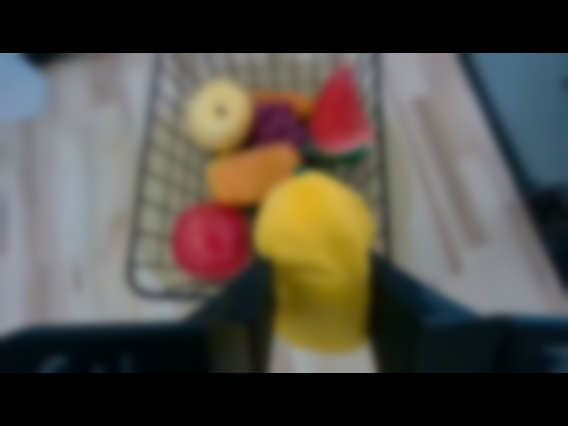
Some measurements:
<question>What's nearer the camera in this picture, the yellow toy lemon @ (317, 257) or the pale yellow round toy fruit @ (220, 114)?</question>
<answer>yellow toy lemon</answer>
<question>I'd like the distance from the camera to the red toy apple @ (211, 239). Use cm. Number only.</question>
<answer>27.4</answer>
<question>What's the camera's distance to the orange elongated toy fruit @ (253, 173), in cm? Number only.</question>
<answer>27.3</answer>
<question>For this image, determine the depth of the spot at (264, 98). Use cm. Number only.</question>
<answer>36.2</answer>
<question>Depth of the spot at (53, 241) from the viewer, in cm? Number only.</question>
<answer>39.4</answer>
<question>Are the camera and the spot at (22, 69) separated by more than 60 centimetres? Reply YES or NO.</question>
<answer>NO.</answer>
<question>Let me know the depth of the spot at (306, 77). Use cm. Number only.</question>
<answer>41.8</answer>
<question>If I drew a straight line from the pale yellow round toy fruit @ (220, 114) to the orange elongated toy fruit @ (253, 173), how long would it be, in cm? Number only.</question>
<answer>8.3</answer>
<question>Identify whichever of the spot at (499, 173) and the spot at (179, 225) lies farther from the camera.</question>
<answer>spot at (499, 173)</answer>
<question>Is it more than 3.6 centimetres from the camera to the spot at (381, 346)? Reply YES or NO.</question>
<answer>YES.</answer>
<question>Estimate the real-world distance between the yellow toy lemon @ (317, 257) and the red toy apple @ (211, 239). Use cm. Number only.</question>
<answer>20.2</answer>
